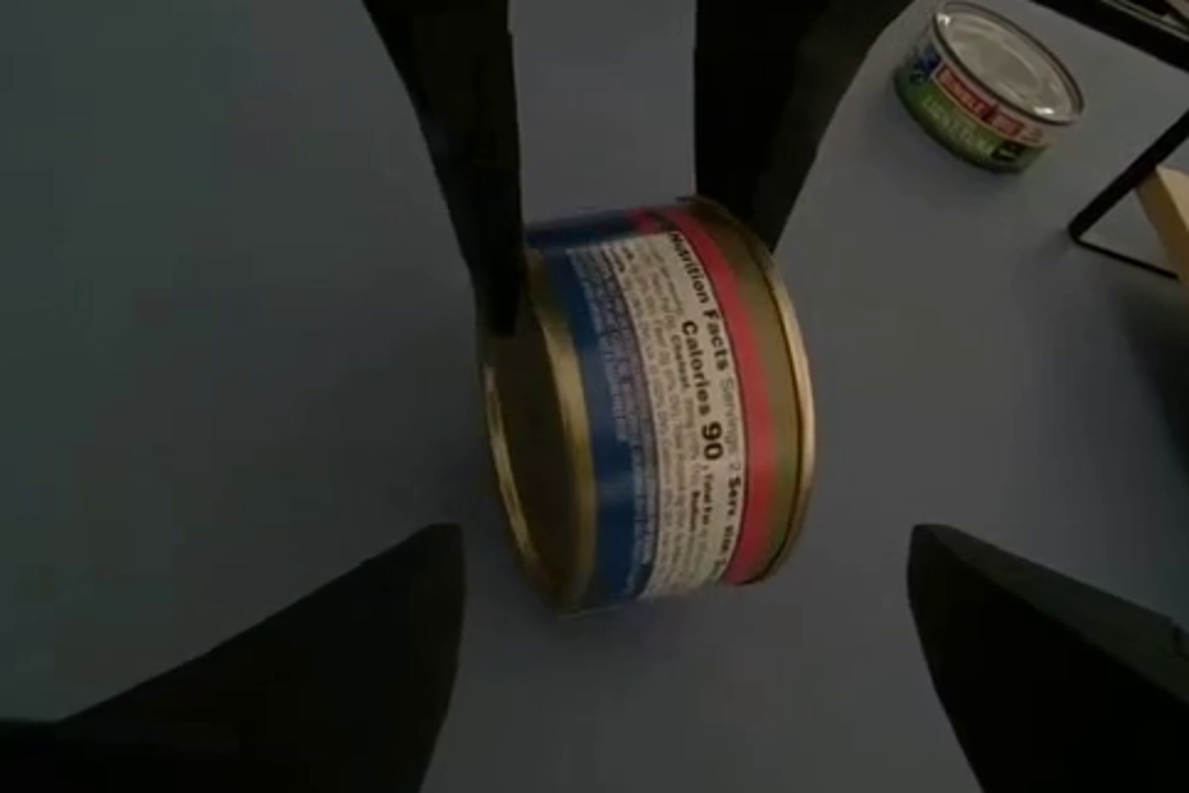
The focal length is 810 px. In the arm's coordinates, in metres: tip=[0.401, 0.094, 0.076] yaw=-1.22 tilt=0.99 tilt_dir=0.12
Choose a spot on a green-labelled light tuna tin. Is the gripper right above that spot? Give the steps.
Green-labelled light tuna tin: at (990, 94)
Going straight down, the gripper lands at: (532, 714)
Gap right in the image ≈ 0.185 m
Gap up in the image ≈ 0.274 m
Image right, in the arm's axes = (cos(yaw), sin(yaw)) = (cos(-1.22), sin(-1.22)) = (0.344, -0.939)
Image up, in the arm's axes = (-sin(yaw), cos(yaw)) = (0.939, 0.344)
Move = gap right × image right + gap up × image up = 0.185 × (0.344, -0.939) + 0.274 × (0.939, 0.344) = (0.321, -0.079) m
Goal = tip + move = (0.401, 0.094) + (0.321, -0.079) = (0.722, 0.015) m
Distance to move = √(0.321² + (-0.079)²) = 0.331 m
Lined up (within 0.02 m)? 0.331 ≥ 0.02, so no
